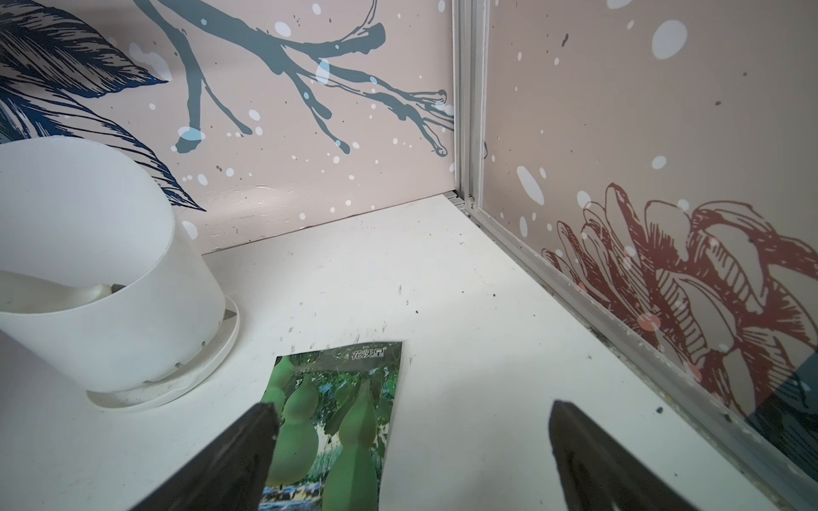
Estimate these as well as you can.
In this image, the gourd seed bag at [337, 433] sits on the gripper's left.
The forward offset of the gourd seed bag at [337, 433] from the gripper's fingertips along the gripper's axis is 0.068m.
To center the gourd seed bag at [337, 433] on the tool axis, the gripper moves 0.052m to the left and 0.112m down.
